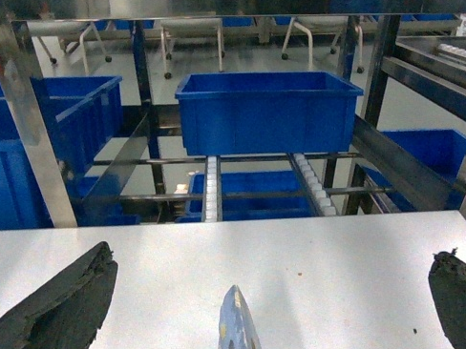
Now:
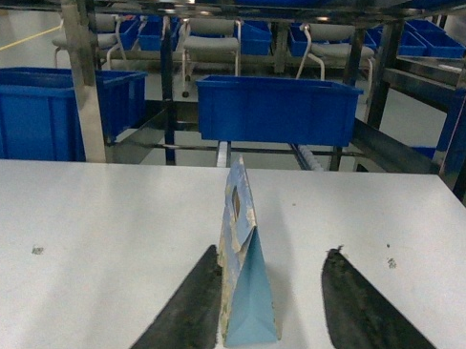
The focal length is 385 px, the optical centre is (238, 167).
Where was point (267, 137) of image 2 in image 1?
[260, 148]
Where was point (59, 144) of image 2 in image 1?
[21, 197]
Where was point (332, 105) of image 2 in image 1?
[329, 109]
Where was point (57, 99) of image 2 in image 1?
[11, 153]
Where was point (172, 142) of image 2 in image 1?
[157, 154]
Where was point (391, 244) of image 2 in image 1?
[418, 328]
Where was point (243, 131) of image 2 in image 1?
[233, 144]
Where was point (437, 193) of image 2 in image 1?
[461, 239]
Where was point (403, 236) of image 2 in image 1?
[430, 313]
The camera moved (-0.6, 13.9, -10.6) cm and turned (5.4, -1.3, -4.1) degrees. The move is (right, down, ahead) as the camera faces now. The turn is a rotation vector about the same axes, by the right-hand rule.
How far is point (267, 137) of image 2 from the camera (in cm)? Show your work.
Same point in image 1: (260, 148)
Lens distortion: small
Without the rotation = (260, 148) rotated by (-5.4, 1.3, 4.1) degrees = (269, 186)
Parallax in y = 186 − 137 = 49 px
Pixels from centre = 186 − 167 = 19 px
Depth = (focal length × move down − pixels from centre × move ahead) ÷ parallax = (385 × 13.9 − 19 × (-10.6)) ÷ 49 = (5351.5 − (-201.4)) ÷ 49 = 5552.9 ÷ 49 = 113.3 cm
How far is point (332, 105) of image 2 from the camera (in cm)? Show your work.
Same point in image 1: (329, 109)
Lens distortion: small
Without the rotation = (329, 109) rotated by (-5.4, 1.3, 4.1) degrees = (340, 152)
Parallax in y = 152 − 105 = 47 px
Pixels from centre = 152 − 167 = -15 px
Depth = (focal length × move down − pixels from centre × move ahead) ÷ parallax = (385 × 13.9 − (-15) × (-10.6)) ÷ 47 = (5351.5 − 159) ÷ 47 = 5192.5 ÷ 47 = 110.5 cm
